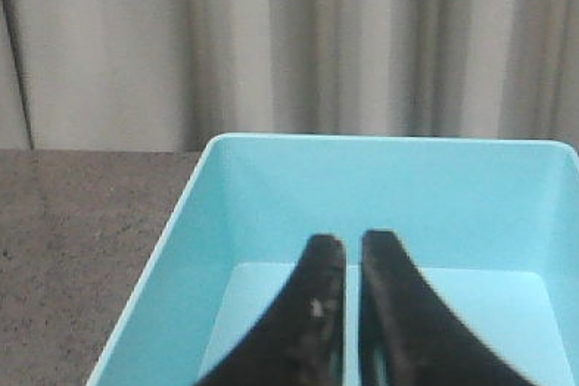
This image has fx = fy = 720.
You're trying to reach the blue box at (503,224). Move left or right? right
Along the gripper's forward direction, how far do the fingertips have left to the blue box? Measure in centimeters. 34.3
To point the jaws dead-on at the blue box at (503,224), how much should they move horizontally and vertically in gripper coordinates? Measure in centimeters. right 10.9 / down 17.5
